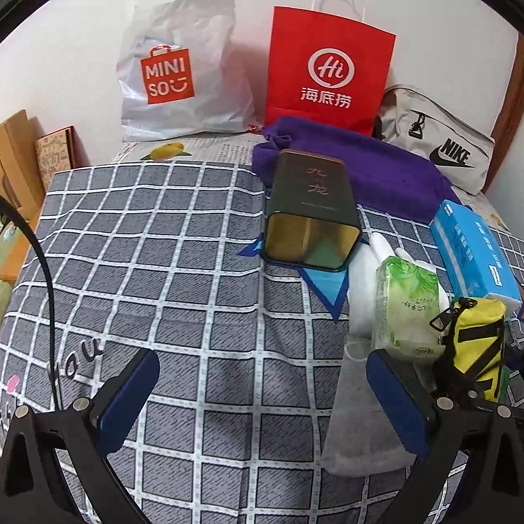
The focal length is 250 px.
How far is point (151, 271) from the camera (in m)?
0.21
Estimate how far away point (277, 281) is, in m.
0.22
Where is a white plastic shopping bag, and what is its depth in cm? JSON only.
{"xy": [183, 77], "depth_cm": 26.8}
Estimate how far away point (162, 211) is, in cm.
25.8
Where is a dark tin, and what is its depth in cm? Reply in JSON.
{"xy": [312, 214], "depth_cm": 18.6}
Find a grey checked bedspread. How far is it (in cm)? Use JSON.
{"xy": [187, 282], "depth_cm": 21.0}
